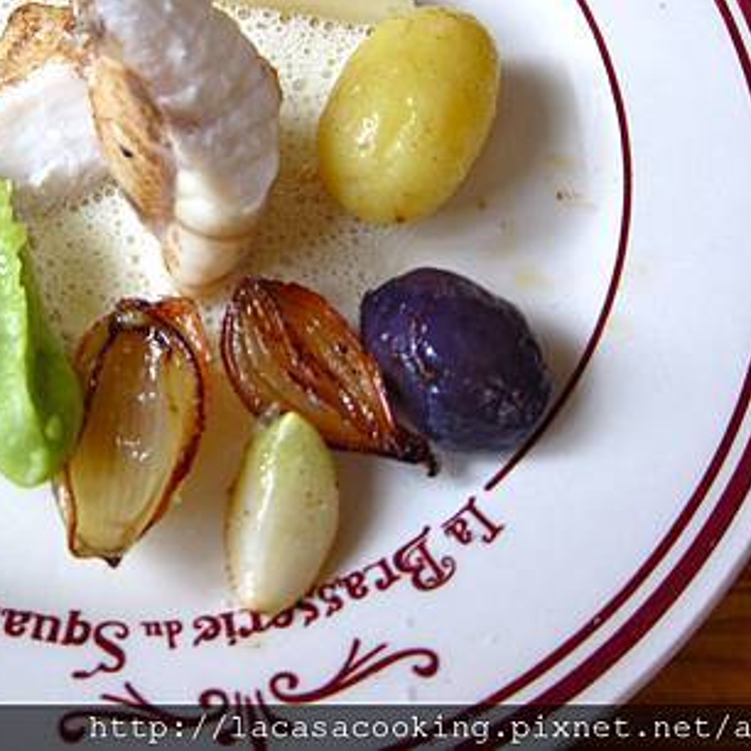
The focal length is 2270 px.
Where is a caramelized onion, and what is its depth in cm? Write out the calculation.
Position in the image: (133, 423)
Opposite edges: (99, 555), (165, 300)
Apparent size = sqrt((165 - 99)^2 + (555 - 300)^2) = 263 px
Physical size: about 5.2 cm
Depth = focal length * physical size / apparent size = 2270 * 5.2 / 263 = 44.9 cm
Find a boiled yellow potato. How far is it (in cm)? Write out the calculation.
Position in the image: (408, 116)
Opposite edges: (354, 212), (465, 15)
Apparent size = sqrt((465 - 354)^2 + (212 - 15)^2) = 226 px
Physical size: about 4.7 cm
Depth = focal length * physical size / apparent size = 2270 * 4.7 / 226 = 47.2 cm
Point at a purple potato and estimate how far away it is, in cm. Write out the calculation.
Position in the image: (455, 359)
Opposite edges: (376, 288), (531, 428)
Apparent size = sqrt((531 - 376)^2 + (428 - 288)^2) = 209 px
Physical size: about 4.1 cm
Depth = focal length * physical size / apparent size = 2270 * 4.1 / 209 = 44.5 cm
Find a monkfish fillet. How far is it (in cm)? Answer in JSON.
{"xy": [170, 89], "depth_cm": 43.4}
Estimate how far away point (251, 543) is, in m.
0.440
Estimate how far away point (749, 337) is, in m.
0.459
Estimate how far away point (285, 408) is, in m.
0.450
